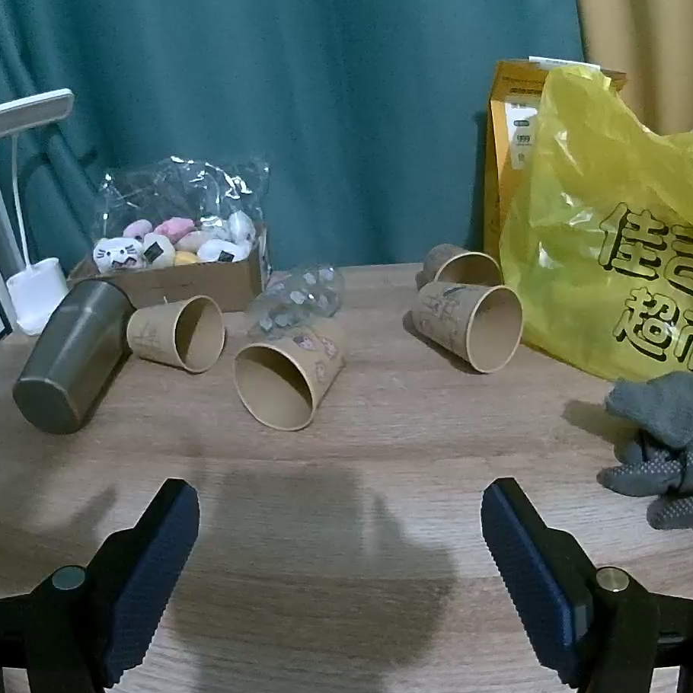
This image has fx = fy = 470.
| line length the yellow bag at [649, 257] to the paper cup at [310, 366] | 29.2cm |
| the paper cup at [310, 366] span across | 9.0cm |
